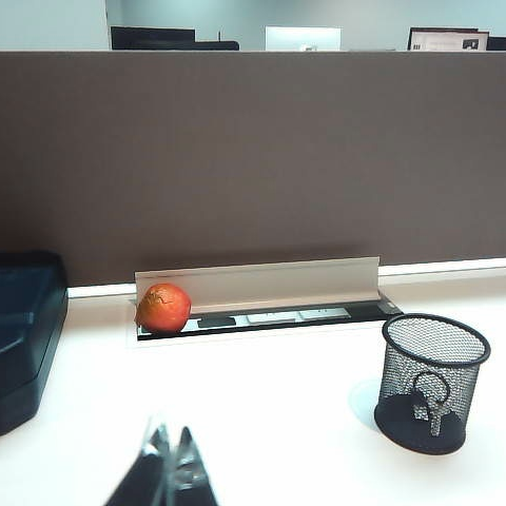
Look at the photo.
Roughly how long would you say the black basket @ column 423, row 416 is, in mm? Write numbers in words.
one hundred twenty-seven millimetres
